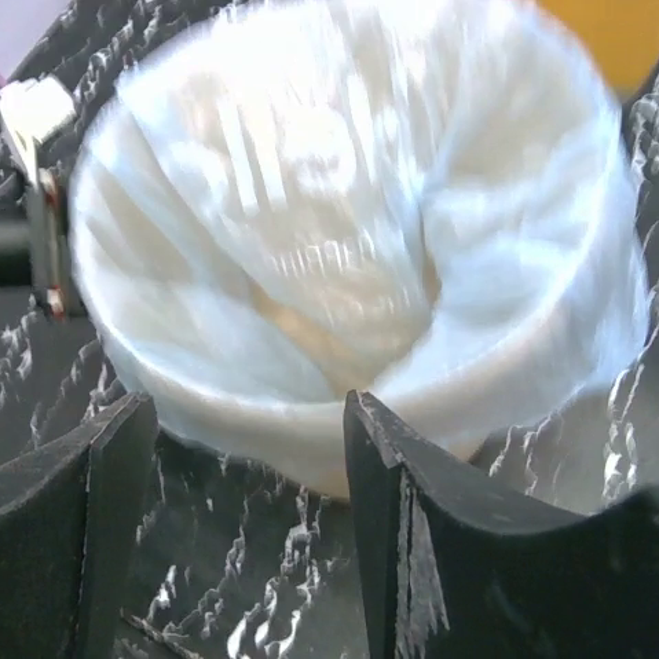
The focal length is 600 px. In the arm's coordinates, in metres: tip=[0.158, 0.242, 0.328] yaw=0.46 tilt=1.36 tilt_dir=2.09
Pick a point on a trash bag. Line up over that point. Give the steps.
Trash bag: pixel (354, 191)
Going straight down, the gripper lands at: (363, 557)
Gap right in the image ≈ 0.026 m
Gap up in the image ≈ 0.151 m
Image right, in the arm's axes = (cos(yaw), sin(yaw)) = (cos(0.46), sin(0.46)) = (0.896, 0.444)
Image up, in the arm's axes = (-sin(yaw), cos(yaw)) = (-0.444, 0.896)
Move = gap right × image right + gap up × image up = 0.026 × (0.896, 0.444) + 0.151 × (-0.444, 0.896) = (-0.044, 0.147) m
Goal = tip + move = (0.158, 0.242) + (-0.044, 0.147) = (0.114, 0.389) m
Length of the move = √((-0.044)² + 0.147²) = 0.153 m
Lined up before the move (within 0.02 m)? 0.153 ≥ 0.02, so no
